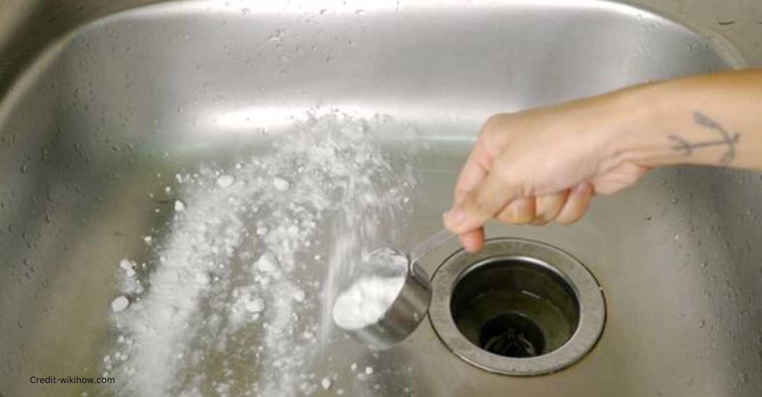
From the camera, how far is the sink drain at (517, 307)?
approx. 0.812 metres

Need depth of the metal measuring cup at (404, 300) from the camera.
approx. 0.729 metres

Report the depth value at the spot at (631, 317).
approx. 0.768 metres

Find the distance between the metal measuring cup at (404, 300) and the sink drain at (517, 307).
approx. 0.114 metres

How far into the scene is the spot at (191, 262), counting from the camera?
approx. 0.802 metres

